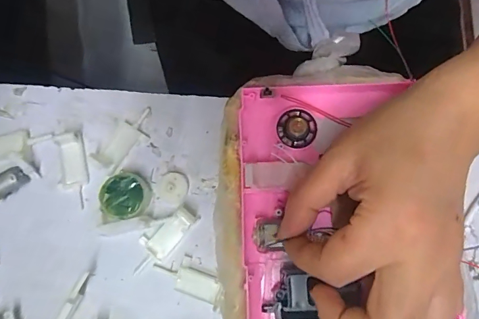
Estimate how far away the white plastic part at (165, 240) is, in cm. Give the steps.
Endpoints: (192, 213), (134, 274)
Physical size ≈ 6.2 cm
Apparent size = √((192 - 134)² + (274 - 213)²) = 84 px
Focal length ≈ 390 px
Depth = focal length · physical size / apparent size = 390 · 6.2 / 84 = 28.8 cm
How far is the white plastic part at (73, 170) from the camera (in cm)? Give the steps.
Endpoints: (66, 131), (81, 209)
Physical size ≈ 6.0 cm
Apparent size = √((81 - 66)² + (209 - 131)²) = 79 px
Depth = focal length · physical size / apparent size = 390 · 6.0 / 79 = 29.6 cm
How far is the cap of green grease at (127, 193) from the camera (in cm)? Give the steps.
Endpoints: (98, 196), (150, 196)
Physical size ≈ 3.9 cm
Apparent size = 150 - 98 = 52 px
Depth = focal length · physical size / apparent size = 390 · 3.9 / 52 = 29.2 cm
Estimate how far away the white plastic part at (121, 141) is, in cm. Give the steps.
Endpoints: (150, 108), (101, 166)
Physical size ≈ 6.0 cm
Apparent size = √((150 - 101)² + (166 - 108)²) = 76 px
Depth = focal length · physical size / apparent size = 390 · 6.0 / 76 = 30.8 cm
